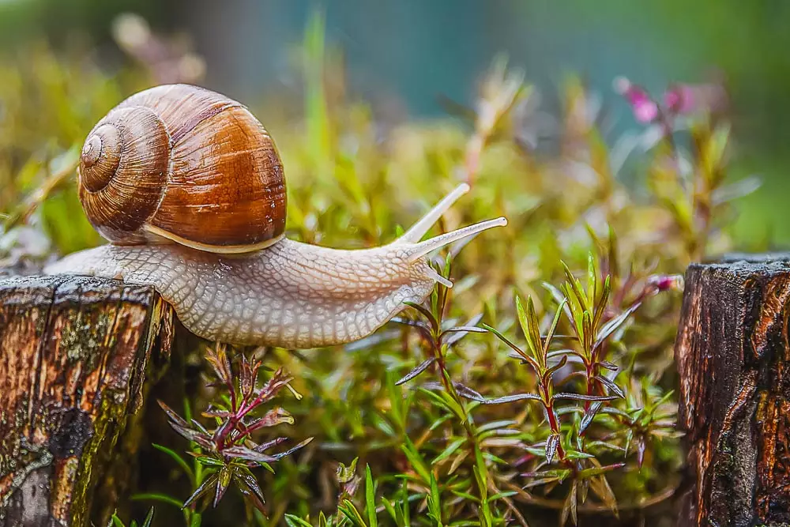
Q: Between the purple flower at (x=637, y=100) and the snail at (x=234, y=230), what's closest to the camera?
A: the snail
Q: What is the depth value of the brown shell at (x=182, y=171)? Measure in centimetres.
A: 16.1 cm
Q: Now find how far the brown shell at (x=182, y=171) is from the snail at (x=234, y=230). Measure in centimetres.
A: 1.4 cm
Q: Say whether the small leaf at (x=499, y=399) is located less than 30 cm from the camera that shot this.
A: yes
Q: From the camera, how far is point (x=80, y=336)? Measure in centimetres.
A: 14.6 cm
